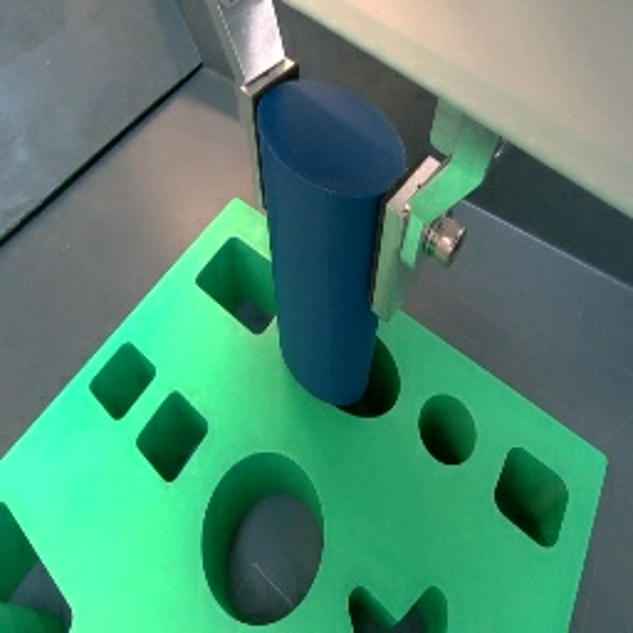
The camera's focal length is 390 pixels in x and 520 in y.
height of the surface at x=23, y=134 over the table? 3.3cm
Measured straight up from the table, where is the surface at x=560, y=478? 4.9cm
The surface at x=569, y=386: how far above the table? 0.0cm
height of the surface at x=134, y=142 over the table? 0.0cm
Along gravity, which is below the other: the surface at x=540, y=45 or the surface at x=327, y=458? the surface at x=327, y=458
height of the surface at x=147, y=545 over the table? 5.0cm
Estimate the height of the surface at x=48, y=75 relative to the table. 4.8cm
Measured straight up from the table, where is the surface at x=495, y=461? 5.0cm
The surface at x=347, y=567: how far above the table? 5.0cm
